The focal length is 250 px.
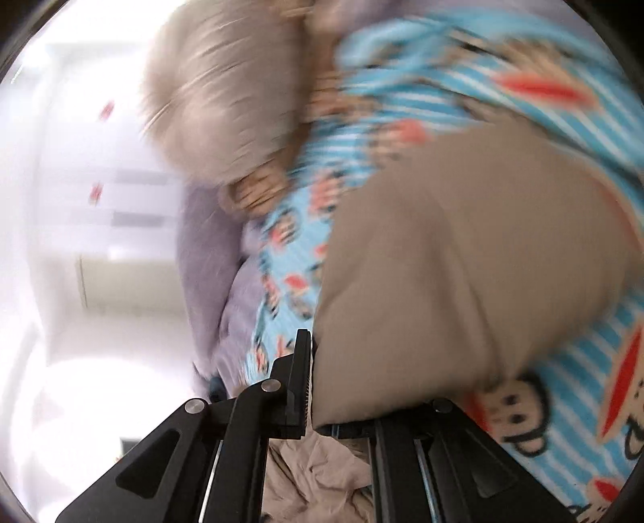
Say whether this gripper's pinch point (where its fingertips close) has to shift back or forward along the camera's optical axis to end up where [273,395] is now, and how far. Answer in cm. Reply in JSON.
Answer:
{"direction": "back", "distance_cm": 5.9}

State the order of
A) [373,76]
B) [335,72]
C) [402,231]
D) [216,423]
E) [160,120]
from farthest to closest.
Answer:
[160,120] → [335,72] → [373,76] → [402,231] → [216,423]

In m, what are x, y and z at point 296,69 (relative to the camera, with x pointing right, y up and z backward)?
(-0.023, 0.247, -0.222)

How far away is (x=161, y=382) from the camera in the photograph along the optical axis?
1817 mm

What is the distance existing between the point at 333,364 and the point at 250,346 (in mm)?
498

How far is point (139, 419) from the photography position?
1.378 metres

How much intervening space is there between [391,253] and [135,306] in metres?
3.130

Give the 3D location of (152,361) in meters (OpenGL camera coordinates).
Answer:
(-1.657, -0.887, -1.987)

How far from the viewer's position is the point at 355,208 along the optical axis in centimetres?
12.8

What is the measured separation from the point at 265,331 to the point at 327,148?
343mm

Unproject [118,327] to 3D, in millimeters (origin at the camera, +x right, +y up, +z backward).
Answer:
(-2273, -622, -2120)

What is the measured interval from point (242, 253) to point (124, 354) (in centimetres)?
237.1

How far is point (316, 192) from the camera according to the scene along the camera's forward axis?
0.307 metres

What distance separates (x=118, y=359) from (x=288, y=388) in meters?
2.759

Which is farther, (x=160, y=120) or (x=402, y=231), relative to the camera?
(x=160, y=120)

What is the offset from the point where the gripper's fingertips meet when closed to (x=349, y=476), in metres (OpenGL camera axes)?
(0.032, -0.164, -0.051)

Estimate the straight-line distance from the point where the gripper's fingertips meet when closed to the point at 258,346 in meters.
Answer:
0.394

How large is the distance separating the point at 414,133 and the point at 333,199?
12.6 cm

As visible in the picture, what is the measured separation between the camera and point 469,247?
3.64 inches

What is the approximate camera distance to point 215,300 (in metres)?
0.702

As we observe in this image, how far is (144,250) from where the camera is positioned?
5.857 feet

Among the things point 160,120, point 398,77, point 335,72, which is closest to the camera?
point 398,77

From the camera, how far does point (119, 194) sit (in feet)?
4.525

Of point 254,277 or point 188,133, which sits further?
point 254,277

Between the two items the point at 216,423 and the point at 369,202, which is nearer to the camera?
the point at 216,423

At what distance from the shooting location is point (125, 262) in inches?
73.82

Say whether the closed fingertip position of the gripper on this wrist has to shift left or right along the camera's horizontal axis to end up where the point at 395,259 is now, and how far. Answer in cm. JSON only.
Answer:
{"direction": "right", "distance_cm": 3.3}
